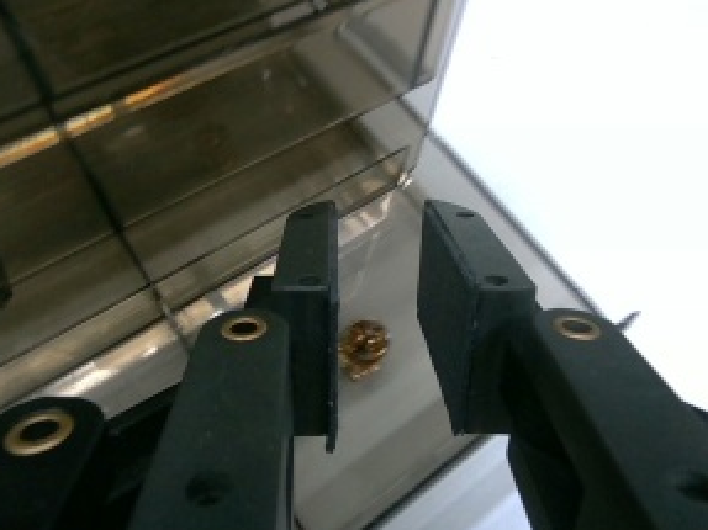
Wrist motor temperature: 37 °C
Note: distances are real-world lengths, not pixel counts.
> how far pixel column 171, row 129 from pixel column 16, row 277
A rough figure will do. Reply in plain English.
It's about 4 cm.
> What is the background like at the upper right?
Plain, bright white
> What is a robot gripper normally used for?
It is used for grasping and holding objects.
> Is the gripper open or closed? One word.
Open
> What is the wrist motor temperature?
37 °C
